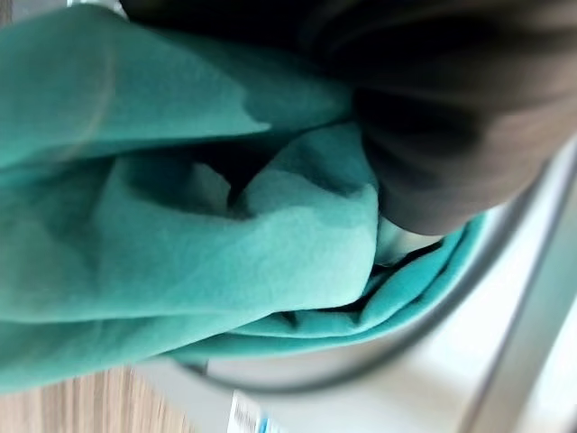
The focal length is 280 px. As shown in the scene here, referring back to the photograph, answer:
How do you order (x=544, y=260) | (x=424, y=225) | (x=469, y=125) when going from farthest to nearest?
(x=544, y=260) > (x=424, y=225) > (x=469, y=125)

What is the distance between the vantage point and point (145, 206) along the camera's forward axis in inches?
2.67

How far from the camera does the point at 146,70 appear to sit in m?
0.060

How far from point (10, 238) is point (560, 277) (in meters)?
0.219

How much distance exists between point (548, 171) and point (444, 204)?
108 millimetres

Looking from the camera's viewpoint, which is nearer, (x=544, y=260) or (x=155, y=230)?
(x=155, y=230)

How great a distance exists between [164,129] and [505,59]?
2.73 inches

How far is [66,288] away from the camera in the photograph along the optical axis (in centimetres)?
7.7

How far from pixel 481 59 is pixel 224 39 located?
5.2cm

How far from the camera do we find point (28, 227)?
6.5cm

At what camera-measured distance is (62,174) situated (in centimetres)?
6.4

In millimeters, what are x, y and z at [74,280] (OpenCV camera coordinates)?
(-60, 13, 77)

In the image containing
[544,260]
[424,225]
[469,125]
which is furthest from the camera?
[544,260]

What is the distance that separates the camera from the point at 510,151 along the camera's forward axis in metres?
0.061

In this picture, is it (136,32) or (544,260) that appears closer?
(136,32)

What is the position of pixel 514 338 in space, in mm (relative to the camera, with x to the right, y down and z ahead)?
(122, 59, 157)

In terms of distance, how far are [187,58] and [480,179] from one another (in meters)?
0.072

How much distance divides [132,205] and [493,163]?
8.3 centimetres

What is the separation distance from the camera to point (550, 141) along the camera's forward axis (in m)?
0.062

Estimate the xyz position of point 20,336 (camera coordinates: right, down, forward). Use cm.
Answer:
(-7.8, 2.9, 8.0)

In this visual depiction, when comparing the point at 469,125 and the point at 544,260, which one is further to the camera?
the point at 544,260

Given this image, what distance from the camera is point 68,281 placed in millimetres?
76

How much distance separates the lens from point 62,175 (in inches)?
2.53
